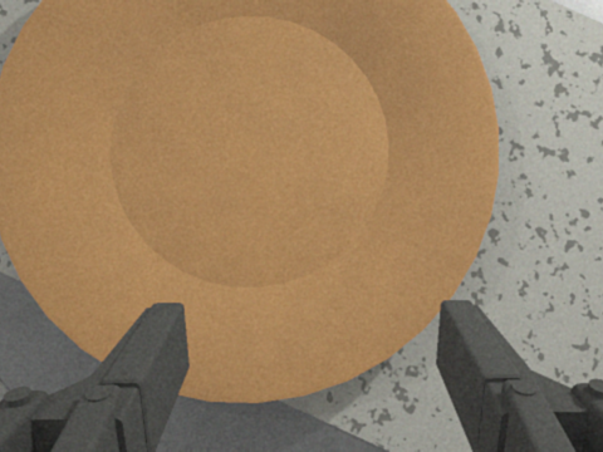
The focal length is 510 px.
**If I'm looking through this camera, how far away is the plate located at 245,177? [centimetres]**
Its depth is about 25.7 centimetres.

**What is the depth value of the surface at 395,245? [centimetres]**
Maybe 24.7 centimetres.

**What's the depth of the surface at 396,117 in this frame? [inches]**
Roughly 10.1 inches.

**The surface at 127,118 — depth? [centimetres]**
26.1 centimetres from the camera.

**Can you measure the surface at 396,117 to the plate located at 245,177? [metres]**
About 0.082 metres apart.

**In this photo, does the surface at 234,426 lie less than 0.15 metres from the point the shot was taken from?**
no

